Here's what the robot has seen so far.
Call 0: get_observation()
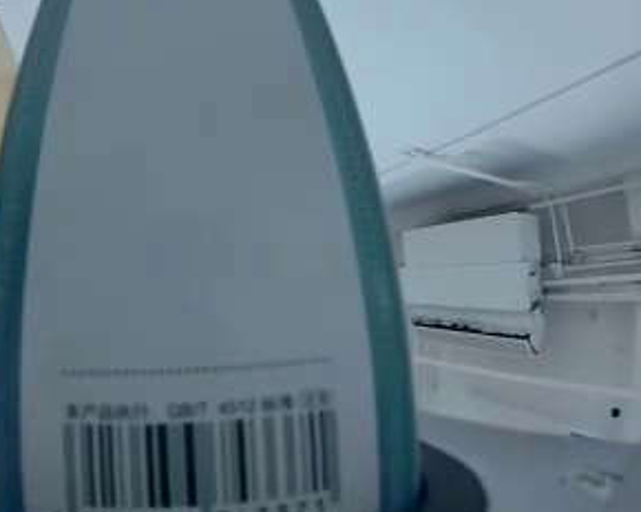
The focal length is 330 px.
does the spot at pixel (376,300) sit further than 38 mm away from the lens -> yes
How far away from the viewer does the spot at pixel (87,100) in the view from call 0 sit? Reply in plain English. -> The spot at pixel (87,100) in the view from call 0 appears at a camera distance of 61 mm.
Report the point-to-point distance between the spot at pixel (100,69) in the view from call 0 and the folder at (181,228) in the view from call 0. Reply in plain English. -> The spot at pixel (100,69) in the view from call 0 and the folder at (181,228) in the view from call 0 are 50 mm apart.
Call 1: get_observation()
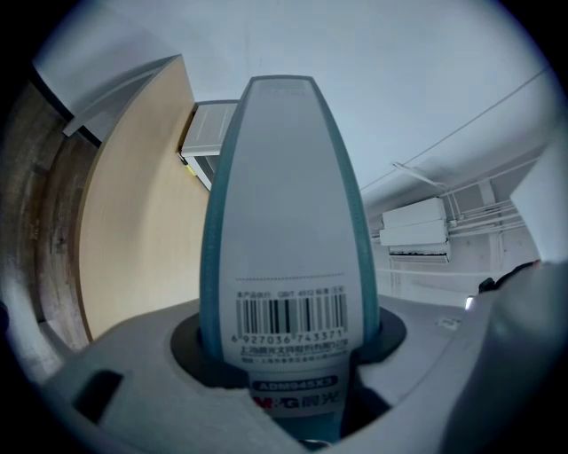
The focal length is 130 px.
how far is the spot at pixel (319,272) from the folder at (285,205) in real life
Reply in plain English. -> Going straight from the folder at (285,205) to the spot at pixel (319,272) covers 38 mm.
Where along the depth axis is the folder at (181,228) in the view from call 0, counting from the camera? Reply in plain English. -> Relative to the camera, the folder at (181,228) in the view from call 0 sits at a depth of 63 mm.
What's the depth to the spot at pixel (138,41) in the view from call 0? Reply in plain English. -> The distance between the lens and the spot at pixel (138,41) in the view from call 0 is 70 mm.
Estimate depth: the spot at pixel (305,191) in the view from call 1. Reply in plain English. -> The camera is separated from the spot at pixel (305,191) in the view from call 1 by 74 mm.
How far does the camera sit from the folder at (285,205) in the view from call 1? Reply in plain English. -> The range from the camera to the folder at (285,205) in the view from call 1 is 71 mm.
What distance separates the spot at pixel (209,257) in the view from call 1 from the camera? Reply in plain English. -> The estimated depth of the spot at pixel (209,257) in the view from call 1 from the camera is 62 mm.
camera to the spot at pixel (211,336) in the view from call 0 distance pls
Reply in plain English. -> The depth at the spot at pixel (211,336) in the view from call 0 is 60 mm.
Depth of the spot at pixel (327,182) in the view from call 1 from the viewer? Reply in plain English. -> The camera is separated from the spot at pixel (327,182) in the view from call 1 by 76 mm.
